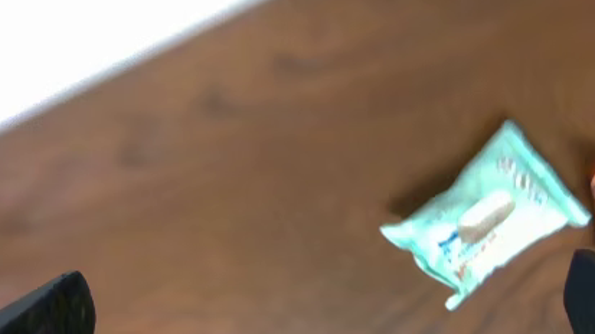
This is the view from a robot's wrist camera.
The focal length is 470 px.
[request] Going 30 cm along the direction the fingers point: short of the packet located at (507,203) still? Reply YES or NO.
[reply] NO
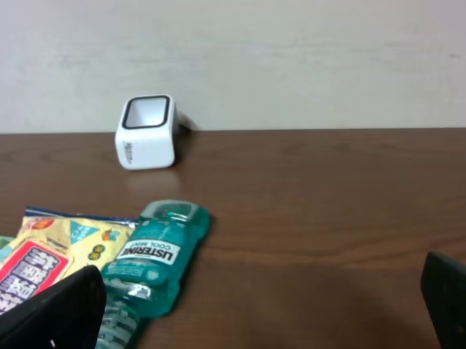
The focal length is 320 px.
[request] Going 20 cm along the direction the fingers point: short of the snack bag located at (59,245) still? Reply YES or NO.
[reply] NO
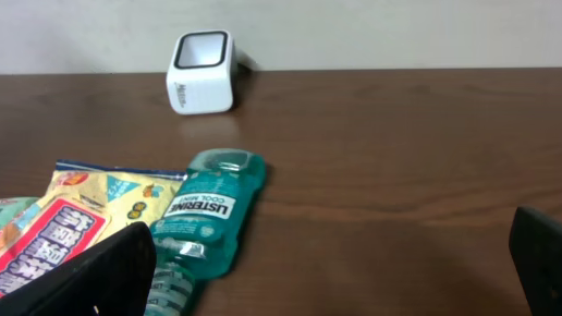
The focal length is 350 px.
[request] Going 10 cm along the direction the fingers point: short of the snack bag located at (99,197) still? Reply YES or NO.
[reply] YES
